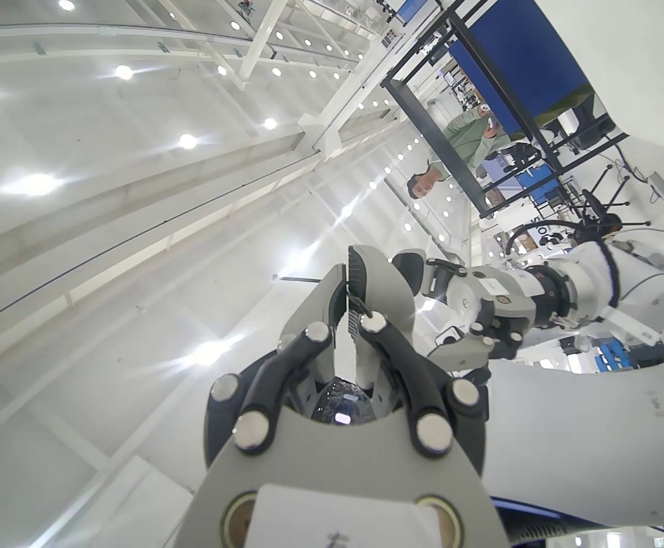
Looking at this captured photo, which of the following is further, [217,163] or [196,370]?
[217,163]

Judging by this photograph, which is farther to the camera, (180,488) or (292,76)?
(292,76)

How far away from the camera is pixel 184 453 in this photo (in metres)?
2.578

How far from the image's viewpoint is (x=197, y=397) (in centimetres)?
284.5

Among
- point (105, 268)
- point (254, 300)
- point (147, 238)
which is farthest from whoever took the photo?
point (254, 300)

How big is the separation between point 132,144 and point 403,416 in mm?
4596

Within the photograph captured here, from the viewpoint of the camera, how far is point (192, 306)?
316.4 centimetres

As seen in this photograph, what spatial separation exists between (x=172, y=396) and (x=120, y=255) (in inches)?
69.49

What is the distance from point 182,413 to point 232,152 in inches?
150.08

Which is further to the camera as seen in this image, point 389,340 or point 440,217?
point 440,217

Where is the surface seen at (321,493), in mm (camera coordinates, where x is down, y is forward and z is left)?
(47, 48, 4)

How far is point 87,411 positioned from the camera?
2.276m

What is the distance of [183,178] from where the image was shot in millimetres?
3644

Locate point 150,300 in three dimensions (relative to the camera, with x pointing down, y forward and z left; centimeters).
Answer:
(46.7, 292.6, 232.0)

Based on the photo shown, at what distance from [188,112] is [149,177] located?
137.1 centimetres

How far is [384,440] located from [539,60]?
1762 millimetres

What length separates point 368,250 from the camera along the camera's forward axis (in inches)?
4.45

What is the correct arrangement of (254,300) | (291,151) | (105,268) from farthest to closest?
(291,151) → (254,300) → (105,268)

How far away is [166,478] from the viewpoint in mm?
2402

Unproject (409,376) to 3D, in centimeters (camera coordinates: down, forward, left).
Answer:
(3.4, 7.3, -2.1)

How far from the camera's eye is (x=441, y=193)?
683.2cm

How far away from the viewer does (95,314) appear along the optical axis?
2.596m

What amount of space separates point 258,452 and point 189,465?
12.236ft
